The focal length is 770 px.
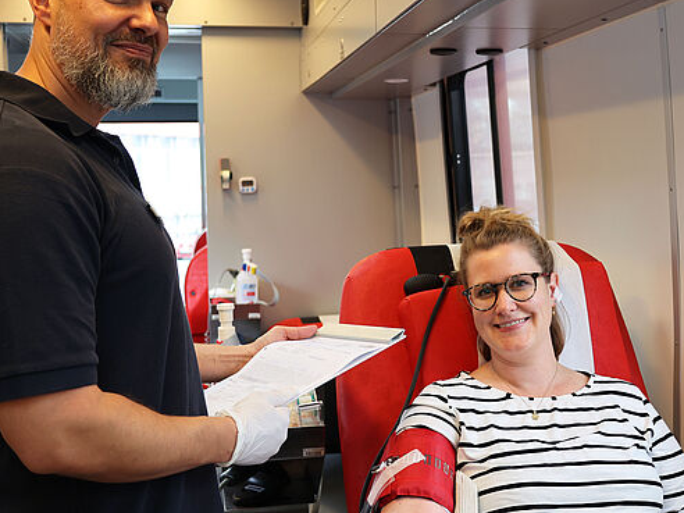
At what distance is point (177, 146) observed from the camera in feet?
29.8

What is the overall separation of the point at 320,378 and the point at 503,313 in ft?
2.51

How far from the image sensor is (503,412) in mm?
1975

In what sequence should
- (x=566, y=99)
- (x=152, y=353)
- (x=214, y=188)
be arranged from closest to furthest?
(x=152, y=353) → (x=566, y=99) → (x=214, y=188)

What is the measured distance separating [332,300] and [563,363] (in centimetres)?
261

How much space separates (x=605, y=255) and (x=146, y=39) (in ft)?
6.55

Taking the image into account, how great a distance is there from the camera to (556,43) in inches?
117

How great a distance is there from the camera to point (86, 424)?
3.34 feet

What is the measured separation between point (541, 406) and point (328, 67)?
2352 millimetres

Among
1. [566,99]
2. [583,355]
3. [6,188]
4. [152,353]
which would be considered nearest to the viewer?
[6,188]

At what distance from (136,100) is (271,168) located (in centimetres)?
327

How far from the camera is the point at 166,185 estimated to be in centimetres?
902

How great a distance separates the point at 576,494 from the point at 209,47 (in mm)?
3506

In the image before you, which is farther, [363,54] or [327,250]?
[327,250]

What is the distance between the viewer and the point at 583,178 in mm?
2899

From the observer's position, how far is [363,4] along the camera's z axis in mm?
3087

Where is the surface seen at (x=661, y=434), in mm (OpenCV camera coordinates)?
(838, 468, 1984)

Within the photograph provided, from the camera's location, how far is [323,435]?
2510 millimetres

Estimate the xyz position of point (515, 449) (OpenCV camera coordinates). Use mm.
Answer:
(427, 476, 1887)

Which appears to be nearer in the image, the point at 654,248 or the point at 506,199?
the point at 654,248

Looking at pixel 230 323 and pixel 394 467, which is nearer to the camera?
pixel 394 467

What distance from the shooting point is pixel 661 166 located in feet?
8.07

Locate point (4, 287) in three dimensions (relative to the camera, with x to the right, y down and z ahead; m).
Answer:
(-0.41, 0.04, 0.98)
